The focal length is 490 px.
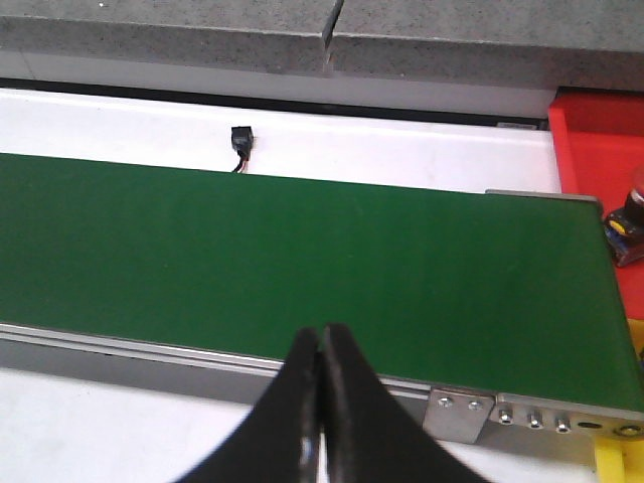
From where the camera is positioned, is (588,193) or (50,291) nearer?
(50,291)

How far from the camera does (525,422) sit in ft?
0.863

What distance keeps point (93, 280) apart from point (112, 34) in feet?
0.992

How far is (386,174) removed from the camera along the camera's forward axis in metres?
0.475

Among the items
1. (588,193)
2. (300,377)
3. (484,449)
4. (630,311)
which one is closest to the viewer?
(300,377)

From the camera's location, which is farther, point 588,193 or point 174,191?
point 588,193

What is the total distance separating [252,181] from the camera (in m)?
0.377

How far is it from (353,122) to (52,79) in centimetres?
36.3

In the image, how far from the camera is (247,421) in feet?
0.243

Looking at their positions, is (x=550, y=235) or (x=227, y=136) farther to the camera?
(x=227, y=136)

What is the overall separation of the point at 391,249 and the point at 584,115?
0.928ft

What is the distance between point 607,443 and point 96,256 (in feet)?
1.091

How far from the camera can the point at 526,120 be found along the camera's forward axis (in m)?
0.510

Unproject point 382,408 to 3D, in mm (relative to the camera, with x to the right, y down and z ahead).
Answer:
(10, 28, 78)

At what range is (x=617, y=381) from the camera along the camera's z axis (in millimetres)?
262

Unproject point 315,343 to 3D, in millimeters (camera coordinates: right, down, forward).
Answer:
(-1, 23, 102)

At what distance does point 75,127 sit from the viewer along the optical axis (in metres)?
0.547

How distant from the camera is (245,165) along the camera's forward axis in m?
0.493

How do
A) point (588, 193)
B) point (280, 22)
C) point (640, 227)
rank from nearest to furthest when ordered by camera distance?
point (640, 227), point (588, 193), point (280, 22)

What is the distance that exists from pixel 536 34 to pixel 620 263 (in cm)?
21.1

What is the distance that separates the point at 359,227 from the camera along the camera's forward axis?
34.1cm

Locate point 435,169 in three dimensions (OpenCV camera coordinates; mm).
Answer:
(111, -58, 475)

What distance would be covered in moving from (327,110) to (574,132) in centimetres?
25.0
